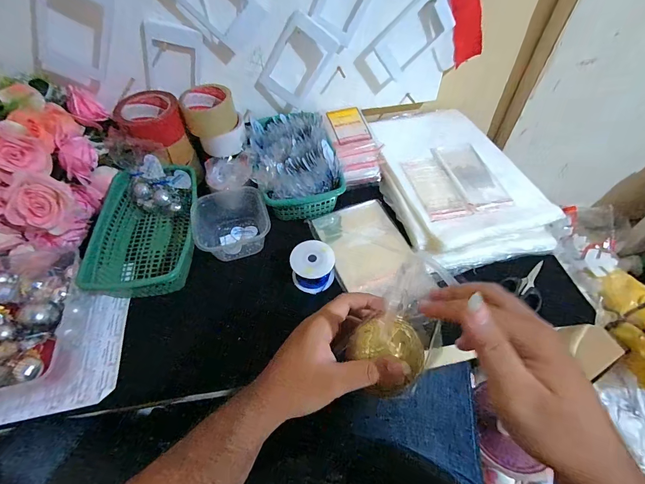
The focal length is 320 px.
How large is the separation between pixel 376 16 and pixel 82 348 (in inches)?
28.16

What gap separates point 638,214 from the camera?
1.143 meters

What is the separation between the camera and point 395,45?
618 mm

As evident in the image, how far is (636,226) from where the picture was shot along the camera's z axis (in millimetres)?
1142

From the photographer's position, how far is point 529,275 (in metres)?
0.518

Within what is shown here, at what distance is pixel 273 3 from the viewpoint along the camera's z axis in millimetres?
540

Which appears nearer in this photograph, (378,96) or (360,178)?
(360,178)

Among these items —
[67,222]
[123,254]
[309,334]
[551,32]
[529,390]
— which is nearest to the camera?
[529,390]

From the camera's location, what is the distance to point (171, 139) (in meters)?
0.578

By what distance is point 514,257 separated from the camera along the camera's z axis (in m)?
0.530

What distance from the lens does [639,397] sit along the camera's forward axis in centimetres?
86.0

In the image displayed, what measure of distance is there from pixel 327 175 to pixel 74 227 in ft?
1.377

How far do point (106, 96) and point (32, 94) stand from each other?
132 mm

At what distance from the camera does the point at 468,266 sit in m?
0.521

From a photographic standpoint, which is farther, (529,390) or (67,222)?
(67,222)

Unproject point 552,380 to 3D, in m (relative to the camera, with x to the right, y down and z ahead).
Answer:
(0.140, 0.084, 0.197)

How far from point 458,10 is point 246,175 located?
0.498 m

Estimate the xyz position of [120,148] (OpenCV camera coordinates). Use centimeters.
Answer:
(-34.1, -15.8, 54.8)

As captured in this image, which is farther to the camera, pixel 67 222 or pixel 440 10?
pixel 440 10

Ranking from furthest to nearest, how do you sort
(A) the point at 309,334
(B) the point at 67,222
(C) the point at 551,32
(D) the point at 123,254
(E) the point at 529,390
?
(C) the point at 551,32 → (D) the point at 123,254 → (B) the point at 67,222 → (A) the point at 309,334 → (E) the point at 529,390

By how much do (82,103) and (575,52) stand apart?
958mm

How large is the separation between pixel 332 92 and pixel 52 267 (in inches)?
23.58

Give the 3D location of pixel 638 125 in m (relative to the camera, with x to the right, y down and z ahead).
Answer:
(0.875, -0.321, 0.898)
